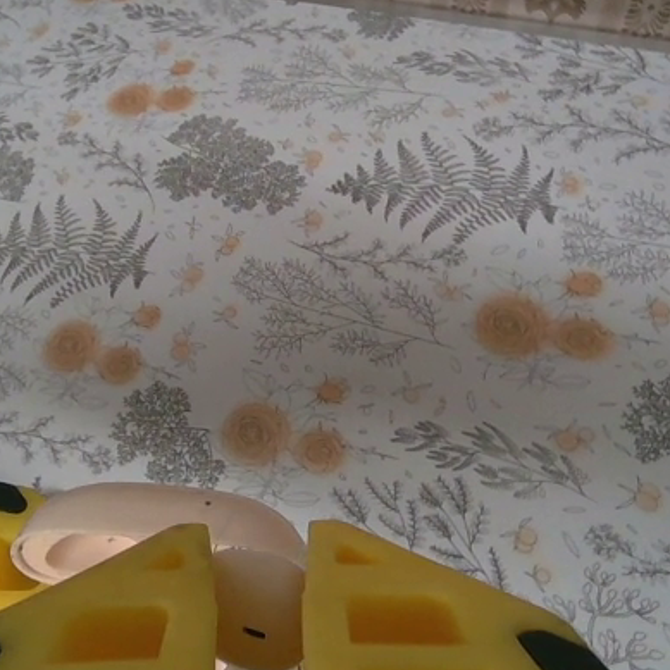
From this view, does the orange rose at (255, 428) appear wider than 2 cm?
Answer:
Yes.
If the earbud stays put, does the orange rose need a nudge closer to the camera or farther from the camera to meet it?
Answer:
Closer.
